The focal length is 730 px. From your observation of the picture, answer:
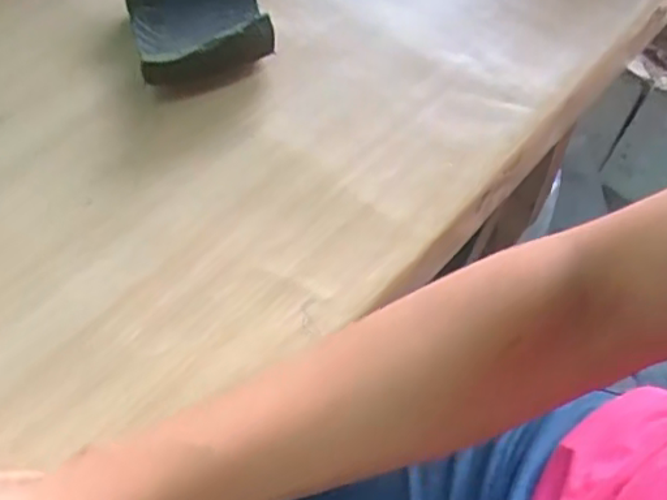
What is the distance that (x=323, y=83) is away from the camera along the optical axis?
0.44 meters

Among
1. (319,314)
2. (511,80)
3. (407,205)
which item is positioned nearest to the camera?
(319,314)

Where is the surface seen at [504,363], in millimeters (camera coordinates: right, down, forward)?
(68, 45, 285)

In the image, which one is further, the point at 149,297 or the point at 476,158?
the point at 476,158

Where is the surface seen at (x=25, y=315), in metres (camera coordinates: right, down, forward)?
(-0.146, 0.031, 0.355)

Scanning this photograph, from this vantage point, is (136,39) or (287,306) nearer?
(287,306)

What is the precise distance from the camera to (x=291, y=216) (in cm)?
39.2

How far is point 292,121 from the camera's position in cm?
42.5

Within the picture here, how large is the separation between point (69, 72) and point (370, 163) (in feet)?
0.58

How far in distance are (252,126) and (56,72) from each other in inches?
4.47

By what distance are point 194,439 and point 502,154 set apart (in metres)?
0.25

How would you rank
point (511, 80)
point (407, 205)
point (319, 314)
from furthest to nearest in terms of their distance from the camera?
1. point (511, 80)
2. point (407, 205)
3. point (319, 314)

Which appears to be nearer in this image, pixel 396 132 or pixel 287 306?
pixel 287 306

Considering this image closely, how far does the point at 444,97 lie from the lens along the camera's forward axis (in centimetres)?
43.8

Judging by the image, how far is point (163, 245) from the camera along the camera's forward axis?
1.235 feet

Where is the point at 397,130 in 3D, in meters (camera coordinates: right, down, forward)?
(0.038, -0.070, 0.424)

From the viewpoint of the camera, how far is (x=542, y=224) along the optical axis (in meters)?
1.02

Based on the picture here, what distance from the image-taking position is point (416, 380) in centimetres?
28.6

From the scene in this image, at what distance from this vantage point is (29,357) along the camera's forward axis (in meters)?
0.34

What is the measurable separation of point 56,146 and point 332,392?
0.22 m

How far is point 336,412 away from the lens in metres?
0.28

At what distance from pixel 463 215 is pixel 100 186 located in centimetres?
19.6

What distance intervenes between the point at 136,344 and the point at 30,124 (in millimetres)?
149
